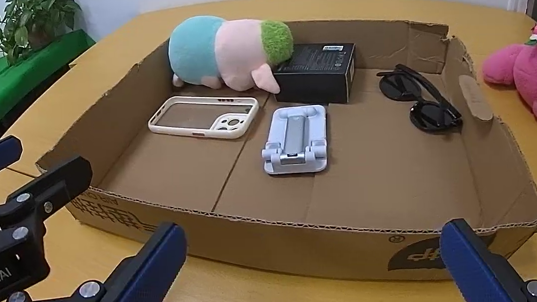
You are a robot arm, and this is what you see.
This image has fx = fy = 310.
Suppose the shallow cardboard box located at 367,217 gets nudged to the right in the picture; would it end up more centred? no
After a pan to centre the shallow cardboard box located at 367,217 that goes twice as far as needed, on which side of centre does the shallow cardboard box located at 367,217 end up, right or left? left
